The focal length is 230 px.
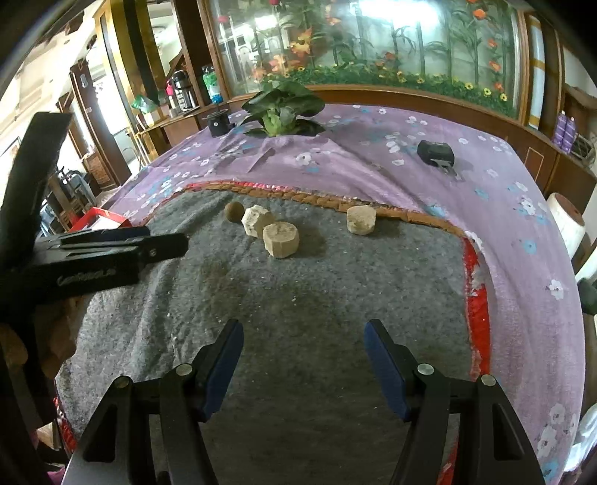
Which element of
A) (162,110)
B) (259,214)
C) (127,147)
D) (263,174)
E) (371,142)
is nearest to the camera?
(259,214)

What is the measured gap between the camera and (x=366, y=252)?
18.3 centimetres

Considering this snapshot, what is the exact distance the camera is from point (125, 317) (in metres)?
0.17

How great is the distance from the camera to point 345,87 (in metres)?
0.93

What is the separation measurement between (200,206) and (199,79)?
1.61 metres

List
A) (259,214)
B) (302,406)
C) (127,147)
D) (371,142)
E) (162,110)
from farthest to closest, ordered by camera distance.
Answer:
(127,147) > (162,110) > (371,142) > (259,214) > (302,406)

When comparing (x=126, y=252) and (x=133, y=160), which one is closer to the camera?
(x=126, y=252)

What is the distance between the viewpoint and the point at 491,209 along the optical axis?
198 mm

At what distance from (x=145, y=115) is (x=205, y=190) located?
203.6 centimetres

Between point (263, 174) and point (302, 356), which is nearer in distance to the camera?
point (302, 356)

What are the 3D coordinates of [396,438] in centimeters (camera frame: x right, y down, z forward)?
(5.4, 9.8, 9.4)

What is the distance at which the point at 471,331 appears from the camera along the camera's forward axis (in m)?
0.12

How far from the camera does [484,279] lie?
0.14m

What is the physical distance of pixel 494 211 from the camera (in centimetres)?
19.6

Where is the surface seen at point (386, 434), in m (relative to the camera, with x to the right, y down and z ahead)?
(0.048, 0.096, 0.097)

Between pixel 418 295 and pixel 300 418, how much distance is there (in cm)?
11.4

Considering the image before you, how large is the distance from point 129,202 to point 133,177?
13.2 centimetres

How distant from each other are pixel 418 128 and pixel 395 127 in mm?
55

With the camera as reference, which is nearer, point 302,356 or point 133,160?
point 302,356

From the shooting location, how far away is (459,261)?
153mm

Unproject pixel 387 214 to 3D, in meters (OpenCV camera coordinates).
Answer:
(0.079, -0.046, 0.198)

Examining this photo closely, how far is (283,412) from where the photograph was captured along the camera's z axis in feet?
0.38

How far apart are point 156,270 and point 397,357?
23.3 cm
